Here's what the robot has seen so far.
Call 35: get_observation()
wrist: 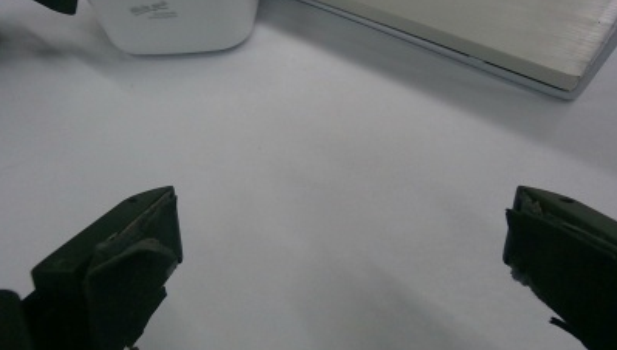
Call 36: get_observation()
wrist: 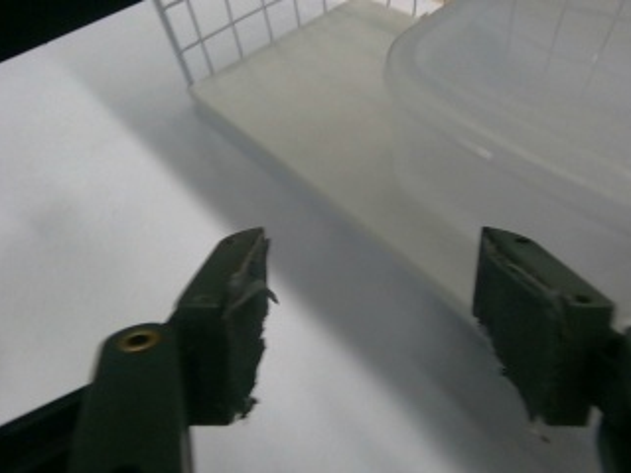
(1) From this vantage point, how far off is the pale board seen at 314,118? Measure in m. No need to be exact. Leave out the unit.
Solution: 0.24
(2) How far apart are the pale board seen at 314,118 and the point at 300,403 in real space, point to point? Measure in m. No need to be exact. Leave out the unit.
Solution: 0.15
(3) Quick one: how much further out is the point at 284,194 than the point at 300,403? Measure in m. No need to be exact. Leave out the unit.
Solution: 0.06
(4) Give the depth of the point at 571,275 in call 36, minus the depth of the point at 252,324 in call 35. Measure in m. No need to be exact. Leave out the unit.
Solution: -0.06
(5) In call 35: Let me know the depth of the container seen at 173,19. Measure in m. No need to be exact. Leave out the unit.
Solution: 0.22
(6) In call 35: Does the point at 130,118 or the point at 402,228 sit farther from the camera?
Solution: point at 130,118
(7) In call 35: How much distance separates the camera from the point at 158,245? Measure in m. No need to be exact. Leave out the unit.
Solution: 0.08
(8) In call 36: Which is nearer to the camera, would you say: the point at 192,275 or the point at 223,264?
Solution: point at 223,264
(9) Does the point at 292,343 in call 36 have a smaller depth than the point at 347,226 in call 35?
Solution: no
